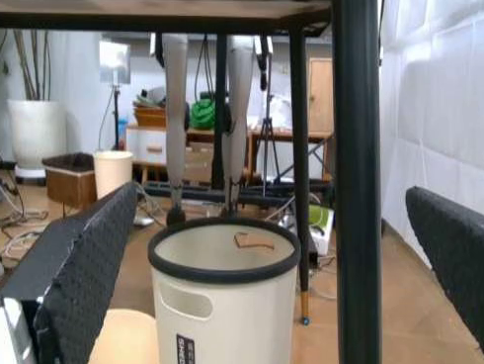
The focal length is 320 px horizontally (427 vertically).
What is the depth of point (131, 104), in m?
2.706
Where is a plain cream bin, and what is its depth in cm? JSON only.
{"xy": [224, 272], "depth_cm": 38.2}
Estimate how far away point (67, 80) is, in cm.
275.5
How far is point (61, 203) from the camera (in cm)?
214.5
